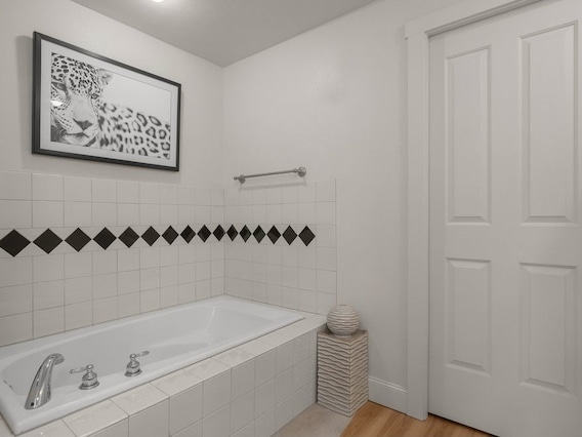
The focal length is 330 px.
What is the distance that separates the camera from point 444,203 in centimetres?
179

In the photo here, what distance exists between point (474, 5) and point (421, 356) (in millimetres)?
1761

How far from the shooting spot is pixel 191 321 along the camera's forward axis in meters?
2.32

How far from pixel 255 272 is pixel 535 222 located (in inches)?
68.4

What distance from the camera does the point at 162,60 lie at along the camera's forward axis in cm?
234

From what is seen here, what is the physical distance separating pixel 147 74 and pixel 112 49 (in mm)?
236

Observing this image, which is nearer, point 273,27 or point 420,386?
point 420,386

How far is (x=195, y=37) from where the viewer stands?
229cm

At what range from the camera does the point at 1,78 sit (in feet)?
5.34

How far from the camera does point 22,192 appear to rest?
5.49 ft

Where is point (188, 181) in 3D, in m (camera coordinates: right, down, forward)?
(-0.78, -0.28, 2.51)

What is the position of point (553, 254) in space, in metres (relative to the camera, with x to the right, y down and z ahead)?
(1.16, 0.16, 1.52)

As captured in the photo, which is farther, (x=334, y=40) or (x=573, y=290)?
(x=334, y=40)

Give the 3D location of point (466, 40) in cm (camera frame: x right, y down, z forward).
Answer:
(88, -90, 172)

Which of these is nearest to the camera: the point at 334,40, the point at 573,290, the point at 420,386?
the point at 573,290

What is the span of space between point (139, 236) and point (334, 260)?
1.28 meters

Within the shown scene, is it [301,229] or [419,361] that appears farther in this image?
[301,229]

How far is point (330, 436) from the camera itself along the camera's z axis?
162cm

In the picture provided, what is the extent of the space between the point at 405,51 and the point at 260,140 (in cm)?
113

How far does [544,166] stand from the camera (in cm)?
154

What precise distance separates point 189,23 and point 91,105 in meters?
0.80

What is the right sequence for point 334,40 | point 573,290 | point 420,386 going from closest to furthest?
point 573,290
point 420,386
point 334,40

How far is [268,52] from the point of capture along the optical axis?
97.3 inches
